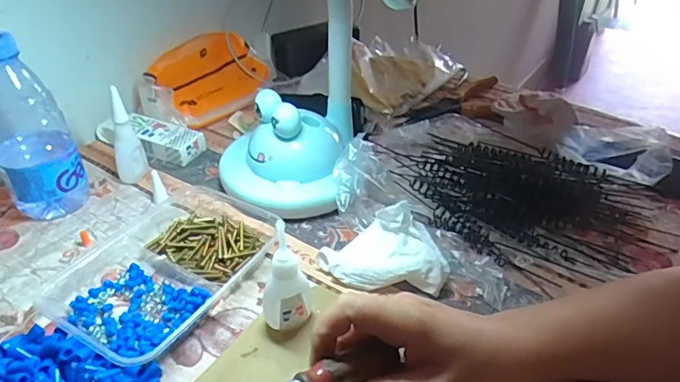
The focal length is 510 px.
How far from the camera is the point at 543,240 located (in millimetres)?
447

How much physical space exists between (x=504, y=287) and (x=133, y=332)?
0.922 feet

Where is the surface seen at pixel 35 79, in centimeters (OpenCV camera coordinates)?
(-26.1, -9.5, 43.5)

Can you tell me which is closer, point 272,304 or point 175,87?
point 272,304

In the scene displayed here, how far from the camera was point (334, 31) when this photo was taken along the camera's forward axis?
1.526 ft

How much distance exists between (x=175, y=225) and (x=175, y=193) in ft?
0.223

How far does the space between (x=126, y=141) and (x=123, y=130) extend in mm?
13

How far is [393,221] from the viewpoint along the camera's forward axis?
1.352ft

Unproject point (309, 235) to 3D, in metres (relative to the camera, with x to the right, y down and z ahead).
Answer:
(-0.027, 0.040, 0.459)

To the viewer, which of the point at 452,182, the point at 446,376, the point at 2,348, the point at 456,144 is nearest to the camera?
the point at 446,376

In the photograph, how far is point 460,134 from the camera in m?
0.600

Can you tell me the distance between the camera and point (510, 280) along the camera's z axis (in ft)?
1.366

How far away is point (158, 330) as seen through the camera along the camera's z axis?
0.360m

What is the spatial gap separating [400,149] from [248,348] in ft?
0.959

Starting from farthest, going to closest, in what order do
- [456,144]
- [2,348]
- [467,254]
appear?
[456,144] > [467,254] > [2,348]

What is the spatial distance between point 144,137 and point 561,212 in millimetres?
439

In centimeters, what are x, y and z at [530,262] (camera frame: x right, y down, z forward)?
(16.2, 6.1, 43.2)

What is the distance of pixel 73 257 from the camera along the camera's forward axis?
433 millimetres

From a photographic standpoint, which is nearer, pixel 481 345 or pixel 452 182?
pixel 481 345

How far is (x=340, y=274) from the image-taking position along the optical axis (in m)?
0.405

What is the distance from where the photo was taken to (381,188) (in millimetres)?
460

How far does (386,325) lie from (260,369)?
11.4 centimetres

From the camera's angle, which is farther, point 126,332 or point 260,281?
point 260,281
